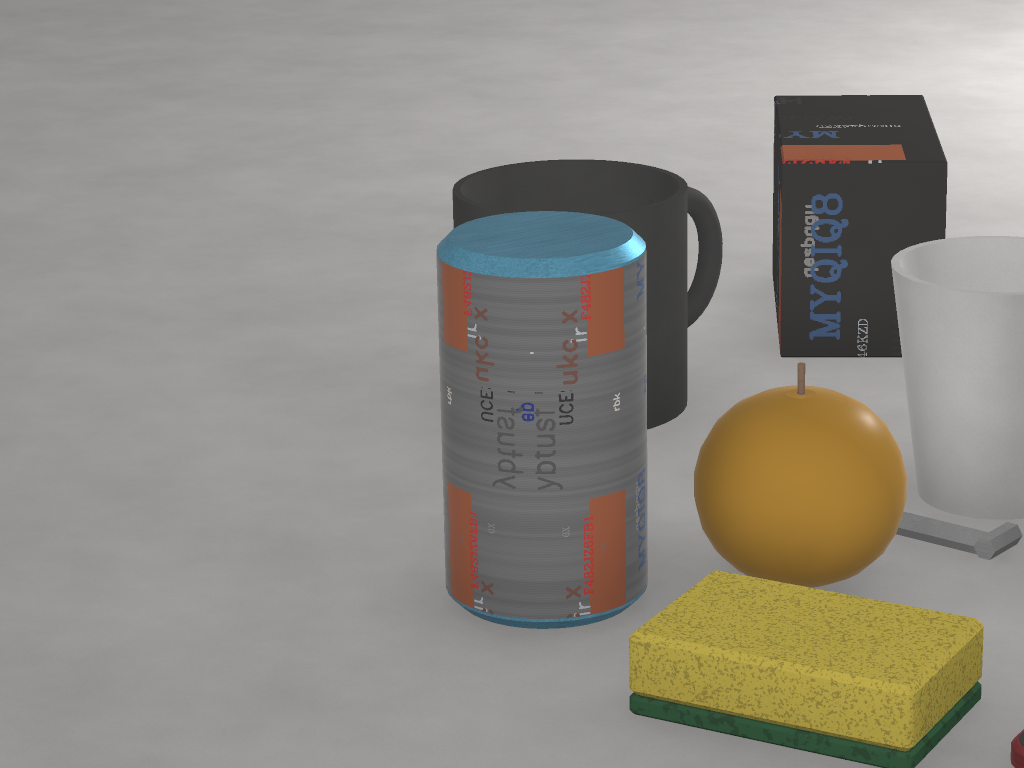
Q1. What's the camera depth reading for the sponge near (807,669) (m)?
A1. About 0.796 m.

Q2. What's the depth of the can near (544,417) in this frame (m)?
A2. About 0.866 m.

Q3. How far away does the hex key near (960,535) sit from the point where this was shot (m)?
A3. About 0.948 m.

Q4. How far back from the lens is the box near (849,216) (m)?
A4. About 1.139 m.

